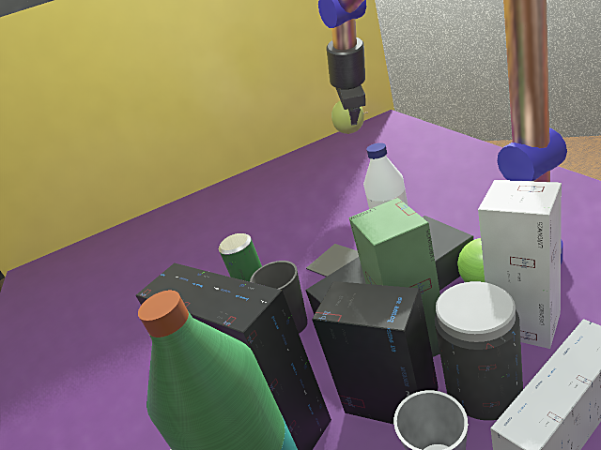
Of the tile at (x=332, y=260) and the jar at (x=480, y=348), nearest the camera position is the jar.
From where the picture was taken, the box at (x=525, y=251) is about twenty inches away.
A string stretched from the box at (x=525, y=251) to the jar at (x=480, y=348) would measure five inches.
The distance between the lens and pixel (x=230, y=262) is twenty-eight inches.
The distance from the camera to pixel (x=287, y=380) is nineteen inches.
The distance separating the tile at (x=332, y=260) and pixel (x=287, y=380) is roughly fifteen inches.
